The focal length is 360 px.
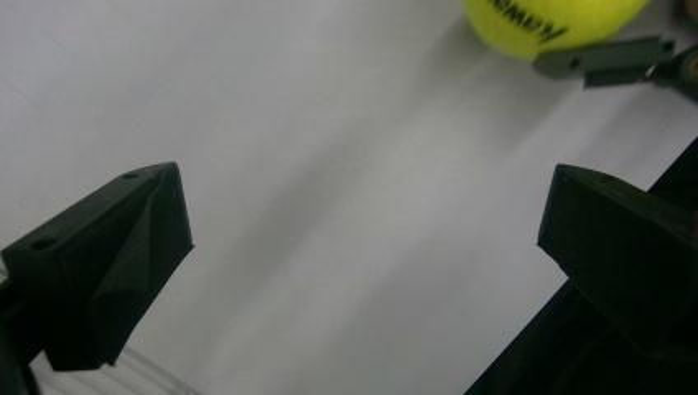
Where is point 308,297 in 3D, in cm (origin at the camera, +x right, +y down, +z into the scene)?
(-2.3, 5.5, 19.8)

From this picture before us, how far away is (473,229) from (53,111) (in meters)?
0.224

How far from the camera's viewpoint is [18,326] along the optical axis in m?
0.053

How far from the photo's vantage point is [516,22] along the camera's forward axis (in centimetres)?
12.1

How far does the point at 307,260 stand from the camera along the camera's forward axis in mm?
196

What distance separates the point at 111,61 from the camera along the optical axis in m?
0.170

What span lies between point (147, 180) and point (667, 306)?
0.099m

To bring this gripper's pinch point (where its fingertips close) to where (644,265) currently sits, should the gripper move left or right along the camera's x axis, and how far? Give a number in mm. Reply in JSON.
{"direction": "right", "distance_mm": 49}

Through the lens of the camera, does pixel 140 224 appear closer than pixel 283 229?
Yes

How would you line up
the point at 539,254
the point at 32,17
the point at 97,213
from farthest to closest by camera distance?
the point at 539,254, the point at 32,17, the point at 97,213

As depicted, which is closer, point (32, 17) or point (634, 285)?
point (634, 285)

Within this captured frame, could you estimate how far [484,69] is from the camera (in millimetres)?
194

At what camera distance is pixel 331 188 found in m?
0.192

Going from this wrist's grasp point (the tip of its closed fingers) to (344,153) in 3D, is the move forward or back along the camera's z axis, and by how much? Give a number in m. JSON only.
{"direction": "forward", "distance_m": 0.083}

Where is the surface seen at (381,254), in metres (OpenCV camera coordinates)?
(0.018, 0.032, 0.200)

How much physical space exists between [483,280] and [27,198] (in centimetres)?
24.4

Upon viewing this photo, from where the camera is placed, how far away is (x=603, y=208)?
0.240 feet

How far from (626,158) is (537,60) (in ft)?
0.423

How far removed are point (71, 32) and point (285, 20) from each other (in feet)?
0.328

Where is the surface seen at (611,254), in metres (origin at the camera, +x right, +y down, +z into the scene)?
(0.053, 0.011, 0.072)

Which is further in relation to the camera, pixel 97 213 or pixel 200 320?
pixel 200 320

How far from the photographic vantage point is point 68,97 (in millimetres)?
170

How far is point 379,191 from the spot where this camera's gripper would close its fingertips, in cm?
8.9

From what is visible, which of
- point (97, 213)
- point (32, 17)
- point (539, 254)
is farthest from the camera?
point (539, 254)

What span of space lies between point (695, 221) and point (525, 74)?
0.509 ft

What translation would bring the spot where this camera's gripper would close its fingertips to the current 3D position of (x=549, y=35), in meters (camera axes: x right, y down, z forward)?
(0.064, -0.051, 0.014)

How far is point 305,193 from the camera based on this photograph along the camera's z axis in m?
0.191
